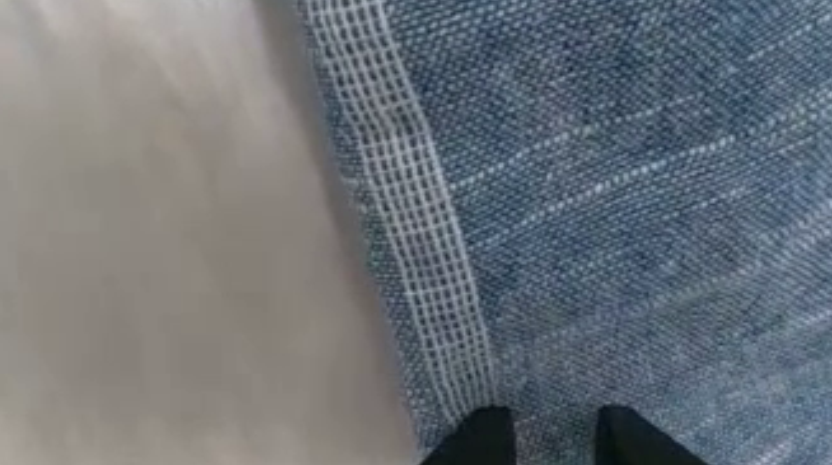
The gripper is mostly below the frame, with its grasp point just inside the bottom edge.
Is it a move to the right to line the TCP up with the light blue garment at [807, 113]? Yes or no? Answer: Yes.
Depth reading at the light blue garment? Answer: 107 millimeters.
Would the jaws have to travel up or down in the wrist-cam image to be aimed directly at the light blue garment? Answer: Up.
